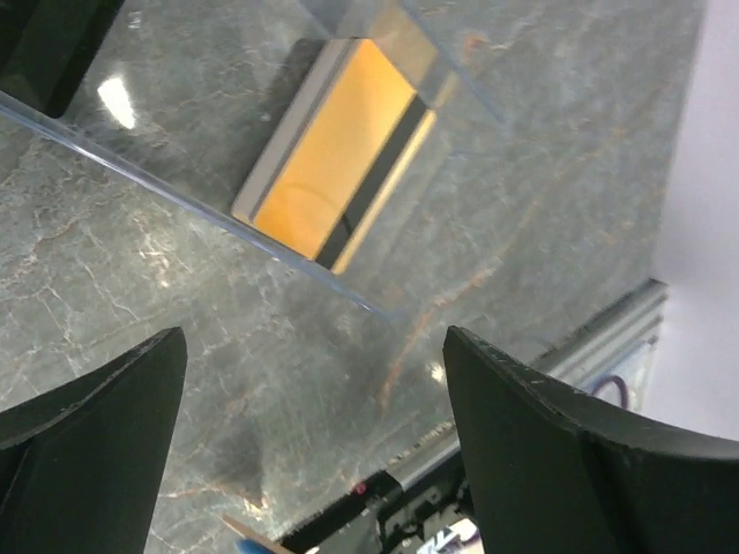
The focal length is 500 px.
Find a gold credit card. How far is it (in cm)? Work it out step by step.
Pixel: (358, 118)
Endpoints: (285, 244), (391, 64)
Span in pixels = √((391 − 285)² + (244 − 64)²) = 209 px
True span ≈ 8.5 cm
Depth = focal length × true span / span in pixels = 500 × 8.5 / 209 = 20.3 cm
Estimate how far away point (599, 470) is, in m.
0.07
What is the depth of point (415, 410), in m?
0.36
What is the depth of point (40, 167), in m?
0.17
